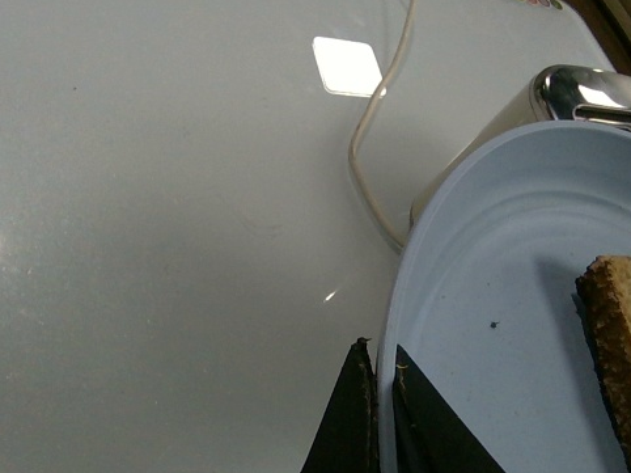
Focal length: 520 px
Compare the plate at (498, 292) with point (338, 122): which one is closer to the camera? plate at (498, 292)
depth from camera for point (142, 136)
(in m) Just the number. 0.41
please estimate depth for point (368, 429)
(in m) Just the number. 0.08
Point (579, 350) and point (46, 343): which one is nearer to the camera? point (579, 350)
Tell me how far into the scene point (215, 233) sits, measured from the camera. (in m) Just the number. 0.39
